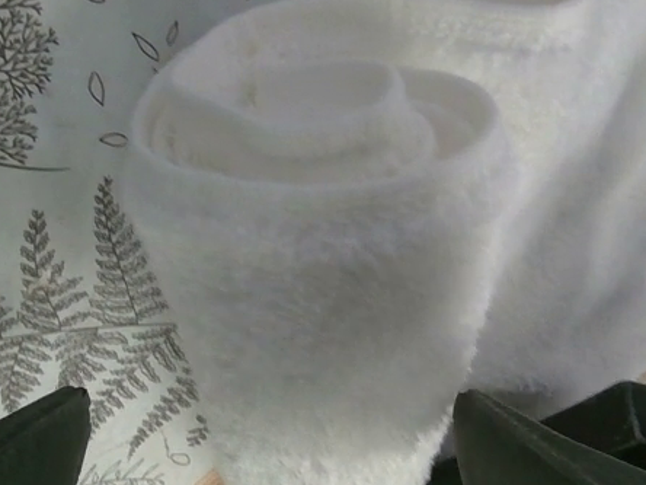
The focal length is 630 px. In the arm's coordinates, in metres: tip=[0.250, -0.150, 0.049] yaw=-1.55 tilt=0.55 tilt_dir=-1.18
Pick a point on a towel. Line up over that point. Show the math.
Towel: pixel (443, 175)
Spot straight below the gripper: (191, 297)
Offset right in the image ≈ 0.032 m
Offset up in the image ≈ 0.055 m
Image right, in the arm's axes = (cos(yaw), sin(yaw)) = (cos(-1.55), sin(-1.55)) = (0.021, -1.000)
Image up, in the arm's axes = (-sin(yaw), cos(yaw)) = (1.000, 0.021)
Move = offset right · image right + offset up · image up = 0.032 · (0.021, -1.000) + 0.055 · (1.000, 0.021) = (0.056, -0.031) m
Goal = tip + move = (0.250, -0.150) + (0.056, -0.031) = (0.306, -0.181) m
Distance to move = √(0.056² + (-0.031)²) = 0.064 m
Lined up before the move (within 0.02 m)? 0.064 ≥ 0.02, so no
